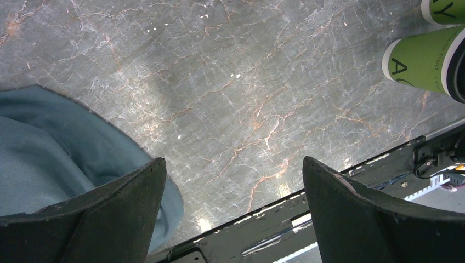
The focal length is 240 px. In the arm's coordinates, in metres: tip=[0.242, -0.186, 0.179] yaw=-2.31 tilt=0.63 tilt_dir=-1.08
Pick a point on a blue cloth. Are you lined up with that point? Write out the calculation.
Blue cloth: at (39, 152)
Where the gripper would land if lowered straight down: (203, 110)
Gap right in the picture ≈ -0.151 m
Gap up in the picture ≈ -0.014 m
Picture right, in the arm's axes = (cos(yaw), sin(yaw)) = (cos(-2.31), sin(-2.31)) = (-0.674, -0.739)
Picture up, in the arm's axes = (-sin(yaw), cos(yaw)) = (0.739, -0.674)
Move = gap right × picture right + gap up × picture up = -0.151 × (-0.674, -0.739) + (-0.014) × (0.739, -0.674) = (0.091, 0.121) m
New position = tip + move = (0.242, -0.186) + (0.091, 0.121) = (0.333, -0.065) m
Length of the move = √(0.091² + 0.121²) = 0.151 m
Lined up (within 0.02 m)? 0.151 ≥ 0.02, so no
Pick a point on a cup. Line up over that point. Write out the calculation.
Cup: at (443, 12)
Where the gripper would land if lowered straight down: (203, 110)
Gap right in the picture ≈ 0.317 m
Gap up in the picture ≈ 0.120 m
Picture right, in the arm's axes = (cos(yaw), sin(yaw)) = (cos(-2.31), sin(-2.31)) = (-0.674, -0.739)
Picture up, in the arm's axes = (-sin(yaw), cos(yaw)) = (0.739, -0.674)
Move = gap right × picture right + gap up × picture up = 0.317 × (-0.674, -0.739) + 0.120 × (0.739, -0.674) = (-0.125, -0.315) m
New position = tip + move = (0.242, -0.186) + (-0.125, -0.315) = (0.117, -0.501) m
Length of the move = √((-0.125)² + (-0.315)²) = 0.339 m
Lined up to begin with (within 0.02 m)? 0.339 ≥ 0.02, so no
